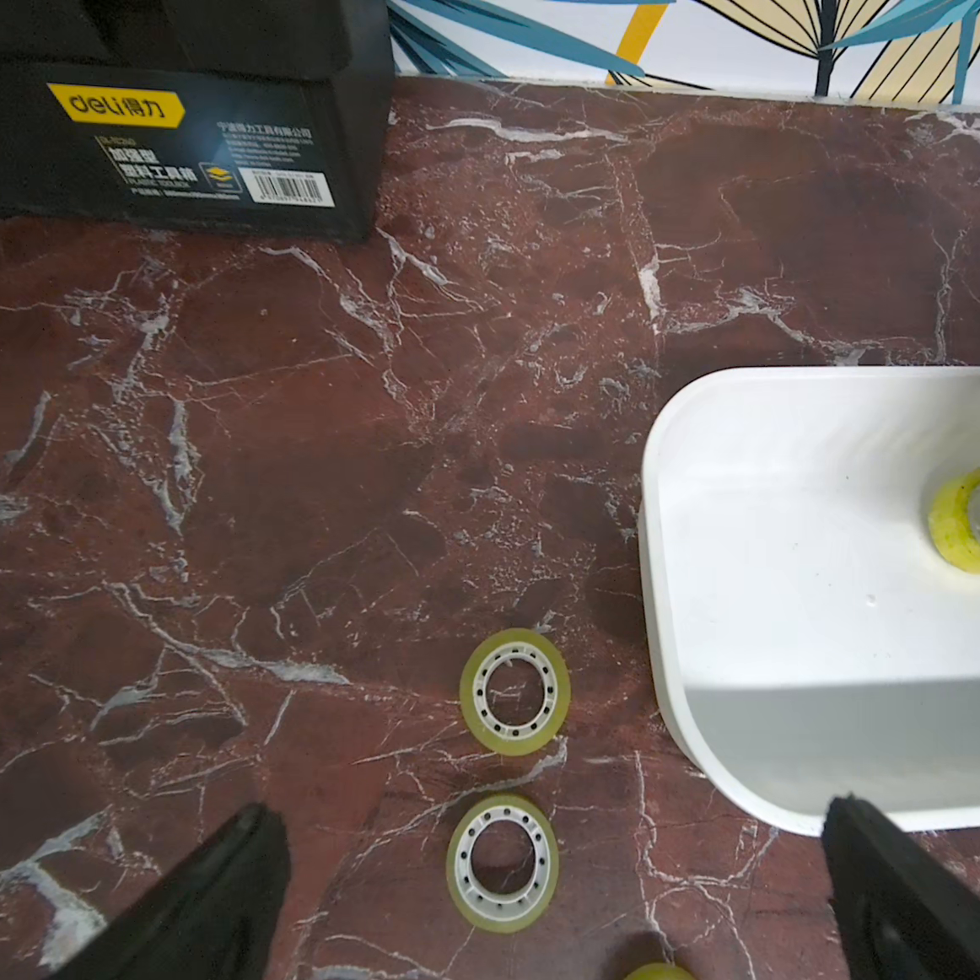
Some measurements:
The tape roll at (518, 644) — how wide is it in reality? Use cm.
about 4cm

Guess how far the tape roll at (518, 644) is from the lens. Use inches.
about 10in

